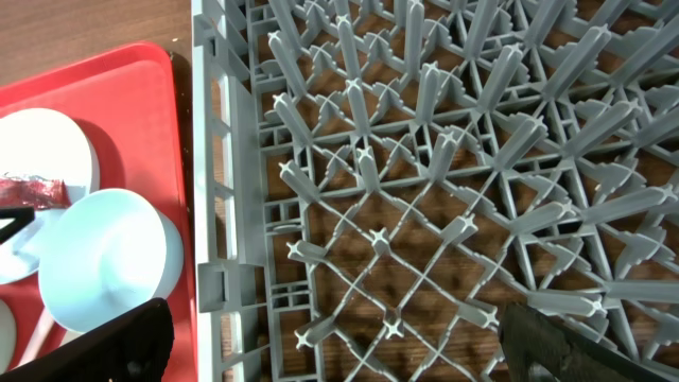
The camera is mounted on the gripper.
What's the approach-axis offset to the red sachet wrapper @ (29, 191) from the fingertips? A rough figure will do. 24 cm.
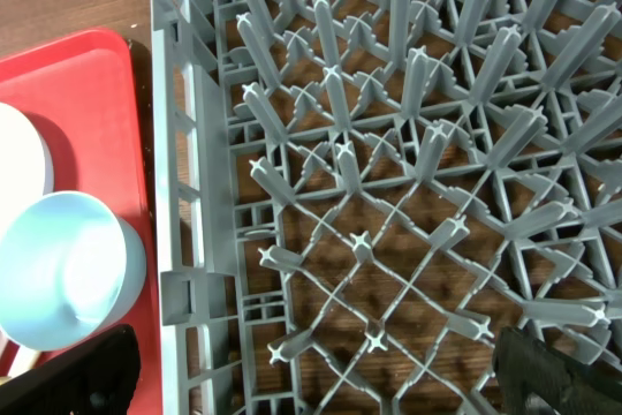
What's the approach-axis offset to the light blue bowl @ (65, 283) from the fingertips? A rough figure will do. 19 cm.
